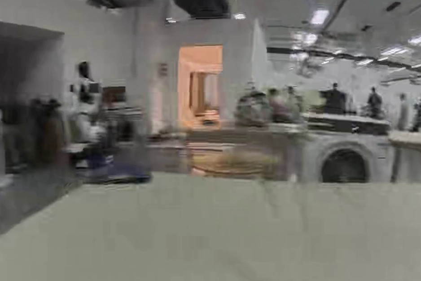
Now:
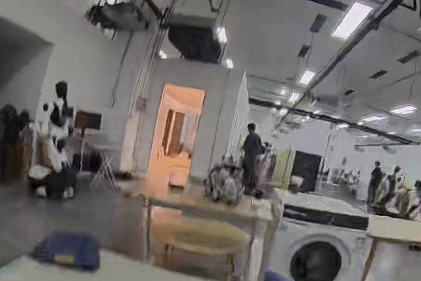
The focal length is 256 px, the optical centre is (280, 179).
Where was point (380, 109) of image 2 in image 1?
[399, 41]
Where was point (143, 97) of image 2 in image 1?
[162, 62]
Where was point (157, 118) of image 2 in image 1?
[179, 81]
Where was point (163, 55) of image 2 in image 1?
[172, 20]
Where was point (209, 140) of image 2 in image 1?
[234, 92]
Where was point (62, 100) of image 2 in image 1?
[87, 79]
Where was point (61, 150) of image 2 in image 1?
[94, 124]
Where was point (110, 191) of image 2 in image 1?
[147, 152]
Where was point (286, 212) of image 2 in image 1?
[310, 125]
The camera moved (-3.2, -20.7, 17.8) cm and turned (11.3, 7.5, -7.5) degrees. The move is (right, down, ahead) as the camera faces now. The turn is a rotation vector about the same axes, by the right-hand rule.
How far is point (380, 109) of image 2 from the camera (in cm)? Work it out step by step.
Same point in image 1: (399, 41)
Lens distortion: too large to triangulate
Depth ≈ 863.1 cm
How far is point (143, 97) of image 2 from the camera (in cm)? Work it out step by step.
Same point in image 1: (162, 62)
Lens distortion: too large to triangulate
Depth ≈ 561.6 cm
